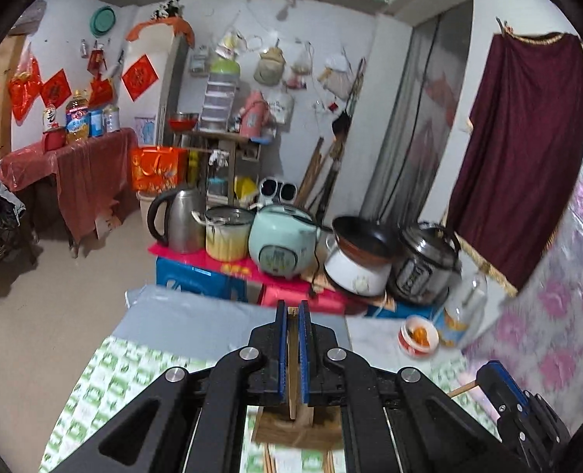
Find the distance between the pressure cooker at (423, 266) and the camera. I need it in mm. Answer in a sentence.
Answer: The distance from the camera to the pressure cooker at (423, 266) is 680 millimeters.
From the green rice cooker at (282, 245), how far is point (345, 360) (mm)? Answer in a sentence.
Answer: The 3D distance between the green rice cooker at (282, 245) and point (345, 360) comes to 605 millimeters.
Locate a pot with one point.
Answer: (228, 232)
